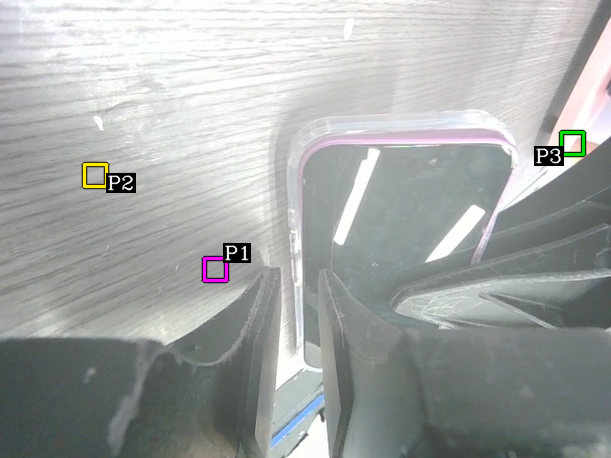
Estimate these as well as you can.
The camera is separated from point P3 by 16.8 inches.
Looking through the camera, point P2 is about 3.2 inches away.
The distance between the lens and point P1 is 5.0 inches.
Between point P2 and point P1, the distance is 2.1 inches.
